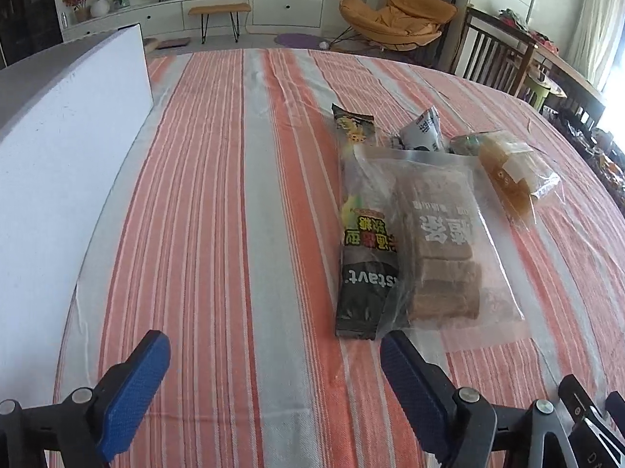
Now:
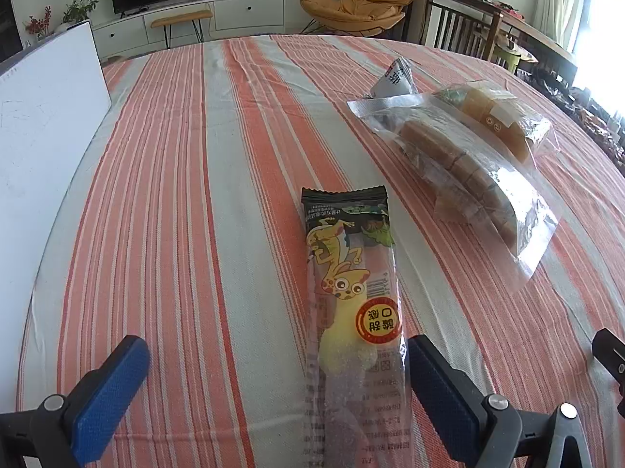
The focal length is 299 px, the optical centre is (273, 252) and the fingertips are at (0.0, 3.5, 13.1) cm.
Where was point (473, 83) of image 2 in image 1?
[492, 134]
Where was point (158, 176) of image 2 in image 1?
[198, 187]
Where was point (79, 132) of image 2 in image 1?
[124, 131]
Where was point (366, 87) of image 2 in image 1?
[394, 122]
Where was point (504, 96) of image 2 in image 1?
[519, 149]
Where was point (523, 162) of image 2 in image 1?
[523, 215]
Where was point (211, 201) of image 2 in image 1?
[246, 218]
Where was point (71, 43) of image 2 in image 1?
[123, 48]
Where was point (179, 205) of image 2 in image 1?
[217, 217]
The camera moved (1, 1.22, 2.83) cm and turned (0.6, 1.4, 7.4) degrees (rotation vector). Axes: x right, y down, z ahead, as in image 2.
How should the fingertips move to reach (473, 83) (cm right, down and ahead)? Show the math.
Match in image 1: (492, 134)
Lens distortion: too large to triangulate
Estimated depth ~ 18.0 cm
Right of the camera ~ 17.0 cm
Down from the camera ~ -14.4 cm
Offset = (right, down, depth) - fingertips = (17.0, -14.4, 18.0) - (0.0, 3.5, 13.1) = (17.0, -17.9, 4.9) cm
If I closed now, would that point be between the fingertips? no
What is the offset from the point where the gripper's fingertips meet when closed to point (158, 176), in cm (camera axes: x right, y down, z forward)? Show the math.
Match in image 1: (198, 187)
Lens distortion: too large to triangulate
Estimated depth ~ 17.5 cm
Right of the camera ~ -7.3 cm
Down from the camera ~ -4.8 cm
Offset = (right, down, depth) - fingertips = (-7.3, -4.8, 17.5) - (0.0, 3.5, 13.1) = (-7.3, -8.3, 4.4) cm
If I closed now, would that point be between the fingertips? no
